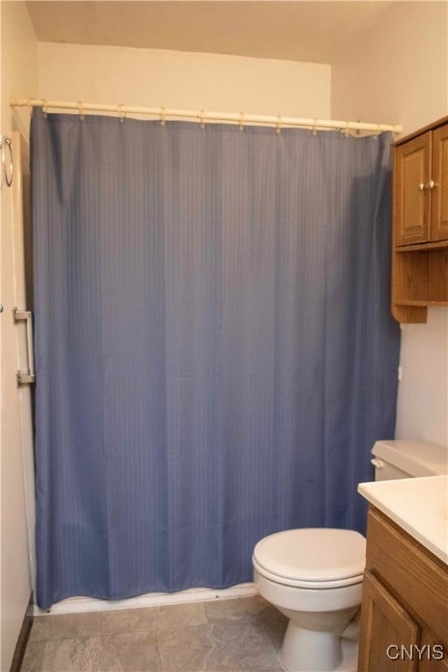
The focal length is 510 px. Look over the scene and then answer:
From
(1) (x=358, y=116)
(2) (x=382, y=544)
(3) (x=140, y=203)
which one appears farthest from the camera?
(1) (x=358, y=116)

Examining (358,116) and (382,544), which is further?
(358,116)

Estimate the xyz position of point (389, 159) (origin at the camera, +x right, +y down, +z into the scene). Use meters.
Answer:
(0.68, -0.72, 2.08)

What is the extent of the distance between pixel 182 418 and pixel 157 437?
129mm

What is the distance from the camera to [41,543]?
78.7 inches

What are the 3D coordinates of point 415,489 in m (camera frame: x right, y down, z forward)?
(0.52, 0.41, 1.37)

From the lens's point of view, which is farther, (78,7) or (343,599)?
(78,7)

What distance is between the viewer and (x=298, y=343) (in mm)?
2125

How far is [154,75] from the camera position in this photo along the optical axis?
243 cm

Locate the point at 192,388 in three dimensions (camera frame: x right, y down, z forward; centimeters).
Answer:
(-13, 21, 205)

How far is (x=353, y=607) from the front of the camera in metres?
1.63

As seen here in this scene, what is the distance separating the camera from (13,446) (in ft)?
5.73

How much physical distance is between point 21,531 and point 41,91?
6.28ft

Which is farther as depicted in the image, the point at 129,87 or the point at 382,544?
the point at 129,87

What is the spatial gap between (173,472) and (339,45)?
6.83 feet

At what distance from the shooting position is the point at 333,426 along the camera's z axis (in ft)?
7.22

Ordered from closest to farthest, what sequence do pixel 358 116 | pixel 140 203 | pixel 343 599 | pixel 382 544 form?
pixel 382 544 < pixel 343 599 < pixel 140 203 < pixel 358 116

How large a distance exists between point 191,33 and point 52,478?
200 centimetres

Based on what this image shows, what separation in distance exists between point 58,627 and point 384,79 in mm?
2602

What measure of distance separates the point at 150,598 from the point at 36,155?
184 centimetres

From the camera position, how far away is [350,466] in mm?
2229

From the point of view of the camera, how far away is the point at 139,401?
2.02 m

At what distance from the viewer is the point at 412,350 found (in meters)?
2.09
